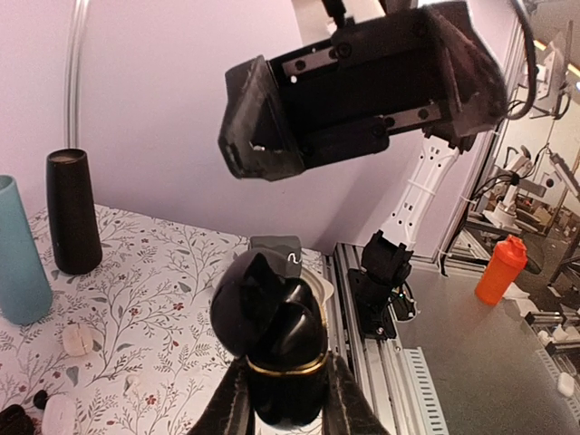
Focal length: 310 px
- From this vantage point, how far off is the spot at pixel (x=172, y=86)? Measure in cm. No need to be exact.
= 62
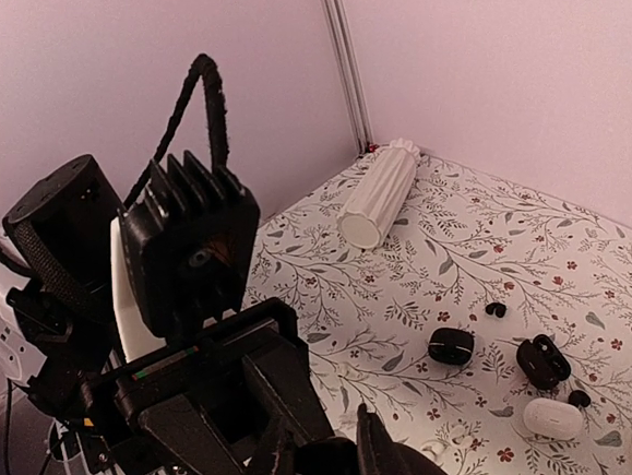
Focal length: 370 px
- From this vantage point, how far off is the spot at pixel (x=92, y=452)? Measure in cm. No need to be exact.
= 40
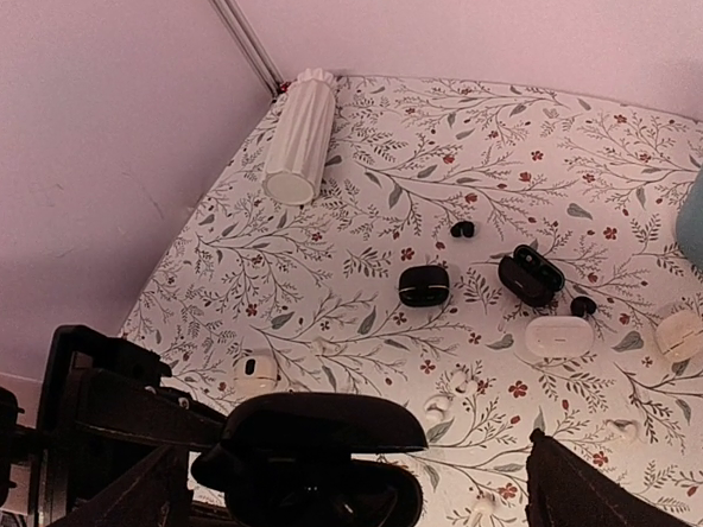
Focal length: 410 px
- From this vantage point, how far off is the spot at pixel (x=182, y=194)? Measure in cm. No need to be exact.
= 70
